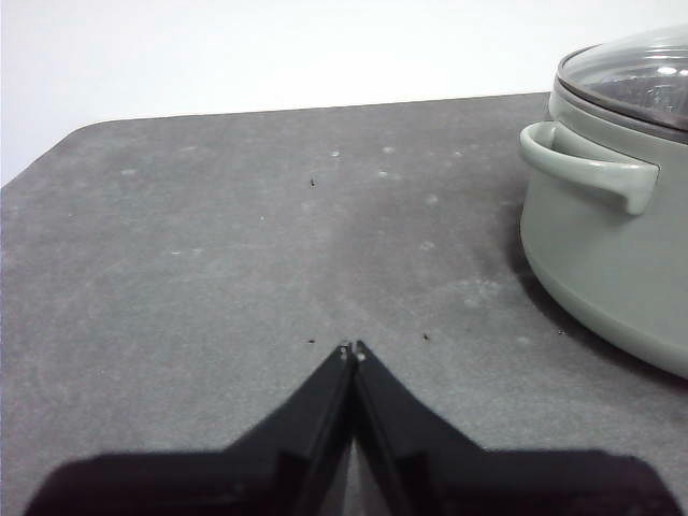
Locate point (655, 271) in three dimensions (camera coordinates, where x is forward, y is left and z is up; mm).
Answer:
(232, -143, -6)

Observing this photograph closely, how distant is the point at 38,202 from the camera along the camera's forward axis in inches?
19.59

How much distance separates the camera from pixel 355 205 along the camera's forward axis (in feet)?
1.513

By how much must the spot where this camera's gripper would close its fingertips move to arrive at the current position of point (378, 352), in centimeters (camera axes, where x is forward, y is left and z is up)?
(17.3, -1.5, -2.7)

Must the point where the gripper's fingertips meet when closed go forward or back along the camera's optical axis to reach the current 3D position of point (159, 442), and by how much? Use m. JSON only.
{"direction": "forward", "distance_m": 0.126}

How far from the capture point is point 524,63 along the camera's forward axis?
0.747 meters

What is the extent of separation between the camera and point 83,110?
2.387 feet

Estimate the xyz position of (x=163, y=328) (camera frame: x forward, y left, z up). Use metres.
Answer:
(0.322, 0.124, -0.046)

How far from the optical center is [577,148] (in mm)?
250

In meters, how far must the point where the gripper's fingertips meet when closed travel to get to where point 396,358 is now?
0.172

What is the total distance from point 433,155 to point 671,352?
14.30 inches

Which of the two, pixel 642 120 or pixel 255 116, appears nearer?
pixel 642 120

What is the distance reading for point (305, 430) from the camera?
84mm

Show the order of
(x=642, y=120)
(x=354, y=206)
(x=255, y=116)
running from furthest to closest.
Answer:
(x=255, y=116) → (x=354, y=206) → (x=642, y=120)

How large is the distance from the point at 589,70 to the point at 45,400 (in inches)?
15.07

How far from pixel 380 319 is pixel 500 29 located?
0.581 meters

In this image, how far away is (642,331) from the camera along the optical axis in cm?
24.8

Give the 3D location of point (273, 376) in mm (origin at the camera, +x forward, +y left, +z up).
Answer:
(282, 45, -68)

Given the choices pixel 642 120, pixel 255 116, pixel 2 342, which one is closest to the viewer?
pixel 642 120

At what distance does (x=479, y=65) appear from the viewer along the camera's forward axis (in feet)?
2.438

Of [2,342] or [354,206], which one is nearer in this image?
[2,342]

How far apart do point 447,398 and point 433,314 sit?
70 mm

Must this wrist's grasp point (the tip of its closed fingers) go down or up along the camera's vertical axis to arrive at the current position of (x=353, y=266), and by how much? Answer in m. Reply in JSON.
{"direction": "up", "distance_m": 0.024}

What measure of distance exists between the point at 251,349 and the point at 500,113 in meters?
0.526

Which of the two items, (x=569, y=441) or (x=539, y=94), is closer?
(x=569, y=441)

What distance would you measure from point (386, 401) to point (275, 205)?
39.0 cm

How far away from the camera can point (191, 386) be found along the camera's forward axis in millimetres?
279
